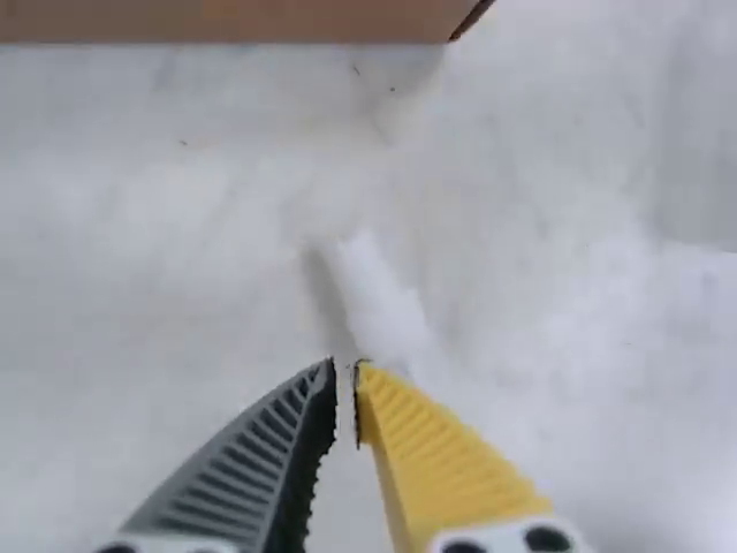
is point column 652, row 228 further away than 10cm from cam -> Yep
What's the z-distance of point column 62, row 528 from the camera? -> Close to 16.6cm.
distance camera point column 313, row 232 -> The depth is 16.7cm.
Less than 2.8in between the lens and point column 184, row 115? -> Nope
